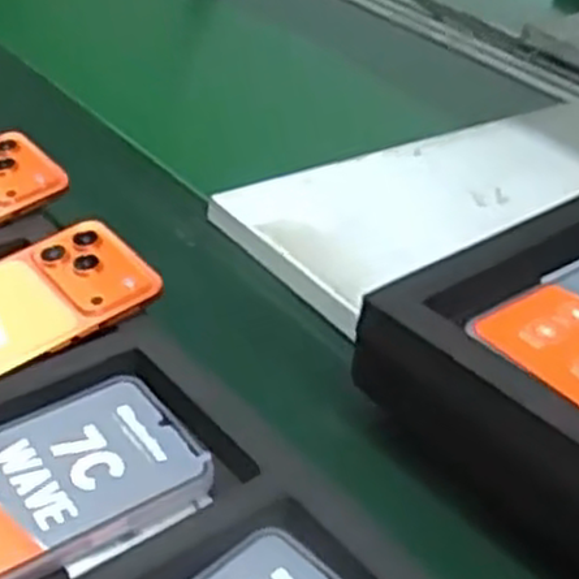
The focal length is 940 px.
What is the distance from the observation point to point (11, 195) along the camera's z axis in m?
0.55

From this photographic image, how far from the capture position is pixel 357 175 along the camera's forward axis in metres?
0.67

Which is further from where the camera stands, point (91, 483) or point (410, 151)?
point (410, 151)

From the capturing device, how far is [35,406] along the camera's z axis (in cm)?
43.5

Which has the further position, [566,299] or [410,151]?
[410,151]

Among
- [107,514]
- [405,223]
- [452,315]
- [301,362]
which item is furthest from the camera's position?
[405,223]

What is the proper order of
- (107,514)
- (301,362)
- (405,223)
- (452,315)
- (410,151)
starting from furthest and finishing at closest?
(410,151)
(405,223)
(301,362)
(452,315)
(107,514)

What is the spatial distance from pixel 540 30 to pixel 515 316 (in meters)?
0.60

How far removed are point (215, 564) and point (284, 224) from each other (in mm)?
275

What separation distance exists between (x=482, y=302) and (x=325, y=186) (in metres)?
0.21

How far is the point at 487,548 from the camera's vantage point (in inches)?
16.58

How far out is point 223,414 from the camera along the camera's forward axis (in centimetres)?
44.7

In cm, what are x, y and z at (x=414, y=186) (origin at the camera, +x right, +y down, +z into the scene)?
(8.6, -7.1, 66.6)

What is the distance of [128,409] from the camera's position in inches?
17.36

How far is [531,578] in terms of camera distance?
41.0 cm

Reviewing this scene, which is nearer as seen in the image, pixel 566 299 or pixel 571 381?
pixel 571 381

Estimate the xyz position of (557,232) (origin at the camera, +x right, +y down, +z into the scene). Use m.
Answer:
(0.141, -0.030, 0.515)

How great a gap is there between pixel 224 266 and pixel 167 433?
0.571 feet

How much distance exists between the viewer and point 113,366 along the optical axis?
1.516 feet

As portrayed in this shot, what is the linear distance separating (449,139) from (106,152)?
0.859 ft

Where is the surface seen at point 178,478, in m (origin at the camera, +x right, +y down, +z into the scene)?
(-0.049, 0.084, 0.414)

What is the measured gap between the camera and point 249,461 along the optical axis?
42.3 cm

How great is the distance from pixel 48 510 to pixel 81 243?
171mm
